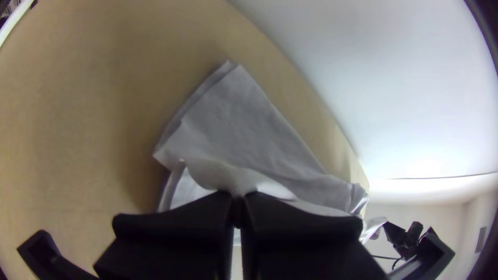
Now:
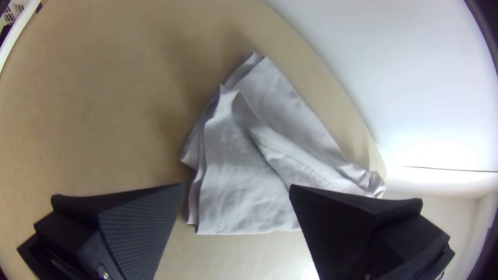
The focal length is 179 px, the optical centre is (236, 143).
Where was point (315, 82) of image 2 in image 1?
[290, 93]
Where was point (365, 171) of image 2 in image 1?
[346, 183]
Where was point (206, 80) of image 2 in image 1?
[177, 85]
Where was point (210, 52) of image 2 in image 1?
[184, 58]
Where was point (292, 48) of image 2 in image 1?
[267, 59]
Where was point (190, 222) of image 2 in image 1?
hidden
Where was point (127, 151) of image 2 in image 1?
[96, 151]
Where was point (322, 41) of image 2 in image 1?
[301, 54]
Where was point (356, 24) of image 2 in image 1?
[334, 36]
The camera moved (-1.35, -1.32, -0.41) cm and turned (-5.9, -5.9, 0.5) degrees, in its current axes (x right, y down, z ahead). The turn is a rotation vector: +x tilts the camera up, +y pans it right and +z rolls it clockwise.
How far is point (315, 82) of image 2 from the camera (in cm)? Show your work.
In image 1: (290, 93)
Lens distortion: too large to triangulate
Depth ≈ 28.6 cm
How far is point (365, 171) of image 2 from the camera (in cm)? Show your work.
In image 1: (346, 183)
Lens distortion: too large to triangulate
Depth ≈ 36.1 cm
